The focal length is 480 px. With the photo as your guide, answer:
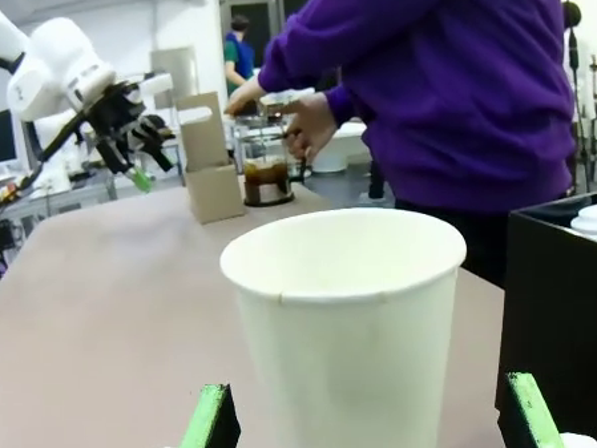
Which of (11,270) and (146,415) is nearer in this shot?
(146,415)

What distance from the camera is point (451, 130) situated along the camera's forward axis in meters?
0.591

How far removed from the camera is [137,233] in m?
0.842

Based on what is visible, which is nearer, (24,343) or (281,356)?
(281,356)

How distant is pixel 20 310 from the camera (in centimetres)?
57.0

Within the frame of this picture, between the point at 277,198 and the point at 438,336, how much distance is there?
76.7 cm

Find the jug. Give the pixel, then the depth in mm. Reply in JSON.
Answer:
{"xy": [267, 177], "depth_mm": 903}

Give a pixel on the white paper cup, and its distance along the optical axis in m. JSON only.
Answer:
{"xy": [347, 378], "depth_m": 0.144}

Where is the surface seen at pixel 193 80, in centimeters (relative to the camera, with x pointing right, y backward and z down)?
(-147.7, -647.4, -200.8)

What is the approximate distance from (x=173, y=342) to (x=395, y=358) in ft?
1.134

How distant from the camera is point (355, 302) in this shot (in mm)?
134

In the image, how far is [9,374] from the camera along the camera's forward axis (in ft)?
1.356

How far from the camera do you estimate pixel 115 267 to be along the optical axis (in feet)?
2.225

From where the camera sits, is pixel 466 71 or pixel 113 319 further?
pixel 466 71

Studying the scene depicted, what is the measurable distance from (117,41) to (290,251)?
22.252 feet

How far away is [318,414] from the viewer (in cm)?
15.2

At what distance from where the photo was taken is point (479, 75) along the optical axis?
0.555 metres

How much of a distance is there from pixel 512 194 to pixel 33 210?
2235mm

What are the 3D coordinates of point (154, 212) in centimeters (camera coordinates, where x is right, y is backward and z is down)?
(-30.1, -98.6, -2.8)
